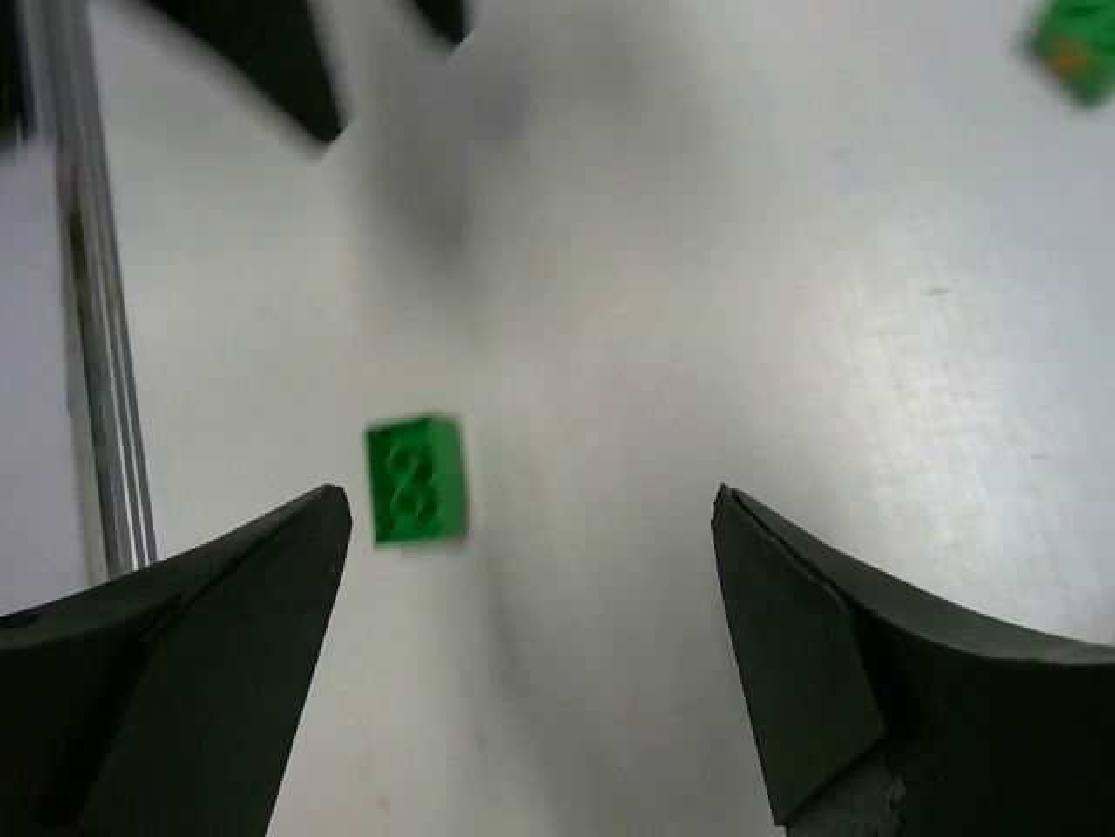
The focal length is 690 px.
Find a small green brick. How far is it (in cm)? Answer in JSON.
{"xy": [415, 466], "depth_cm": 26.1}
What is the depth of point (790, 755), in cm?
10.3
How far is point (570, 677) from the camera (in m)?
0.251
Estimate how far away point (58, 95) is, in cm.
39.0
